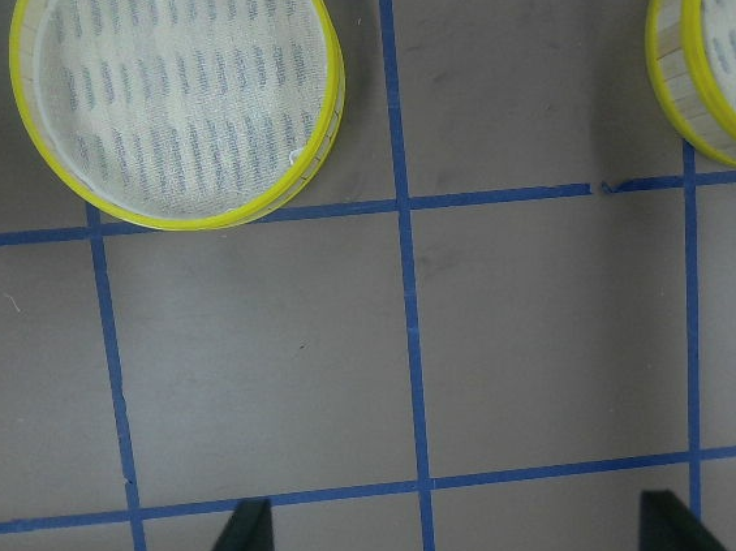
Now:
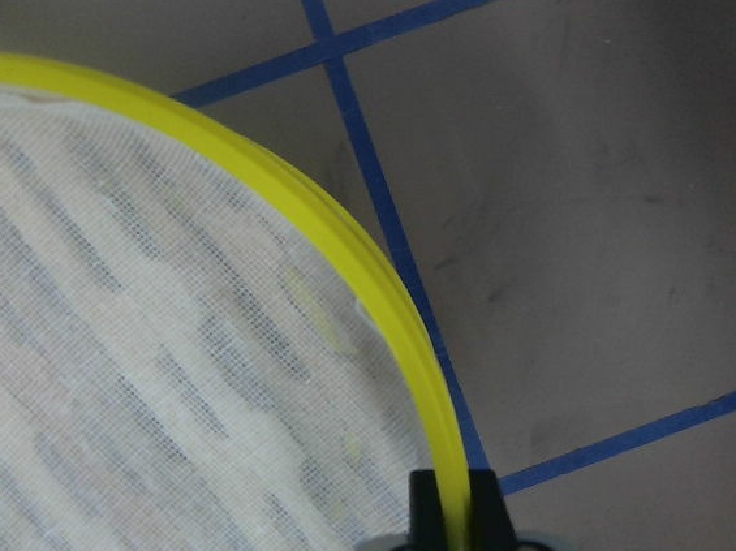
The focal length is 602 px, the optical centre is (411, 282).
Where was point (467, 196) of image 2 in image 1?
[438, 9]
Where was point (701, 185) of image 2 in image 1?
[585, 45]
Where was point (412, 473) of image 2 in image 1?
moved
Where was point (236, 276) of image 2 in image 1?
out of view
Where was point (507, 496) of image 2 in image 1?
[412, 211]
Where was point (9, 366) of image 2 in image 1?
out of view
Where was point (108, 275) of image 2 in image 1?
out of view
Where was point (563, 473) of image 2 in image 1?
[452, 205]
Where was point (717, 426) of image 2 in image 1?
[555, 203]
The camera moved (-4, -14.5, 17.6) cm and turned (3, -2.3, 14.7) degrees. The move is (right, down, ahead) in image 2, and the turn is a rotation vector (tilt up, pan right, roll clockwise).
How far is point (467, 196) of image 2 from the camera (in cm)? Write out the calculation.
Same point in image 1: (438, 9)
Lens distortion: small
With the camera's turn undone = (438, 9) rotated by (-3, 2.3, -14.7) degrees = (396, 45)
Parallax in y = 45 − 196 = -151 px
Pixels from centre = 45 − 282 = -237 px
Depth = (focal length × move down − pixels from centre × move ahead) ÷ parallax = (602 × (-14.5) − (-237) × 17.6) ÷ (-151) = (-8729 − (-4171.2)) ÷ (-151) = -4557.8 ÷ (-151) = 30.2 cm
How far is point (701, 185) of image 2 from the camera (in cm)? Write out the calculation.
Same point in image 1: (585, 45)
Lens distortion: small
With the camera's turn undone = (585, 45) rotated by (-3, 2.3, -14.7) degrees = (546, 39)
Parallax in x = 546 − 701 = -155 px
Pixels from centre = 546 − 411 = 135 px
Depth = (focal length × move right − pixels from centre × move ahead) ÷ parallax = (602 × (-4) − 135 × 17.6) ÷ (-155) = (-2408 − 2376) ÷ (-155) = -4784 ÷ (-155) = 30.9 cm
